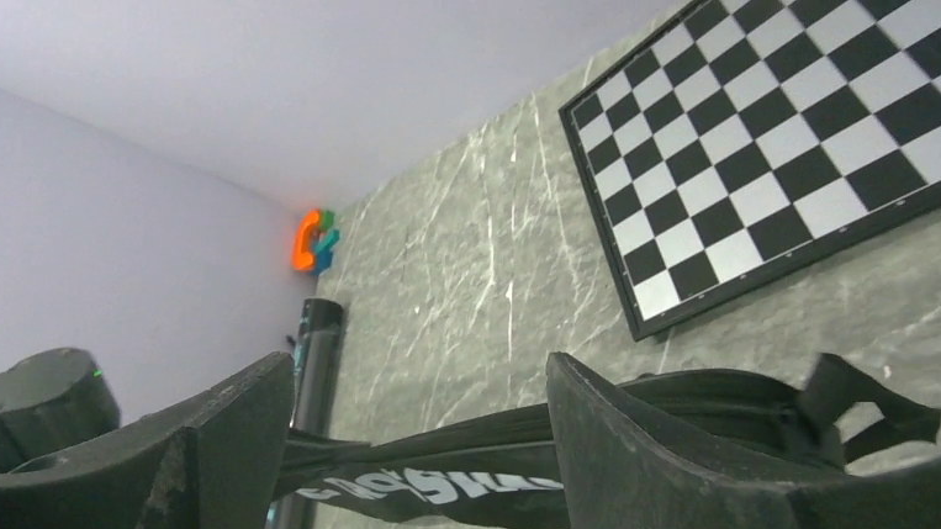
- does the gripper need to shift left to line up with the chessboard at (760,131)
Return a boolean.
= False
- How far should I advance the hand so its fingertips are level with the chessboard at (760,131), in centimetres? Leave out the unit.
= 31.6
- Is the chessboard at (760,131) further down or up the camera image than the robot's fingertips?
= Up
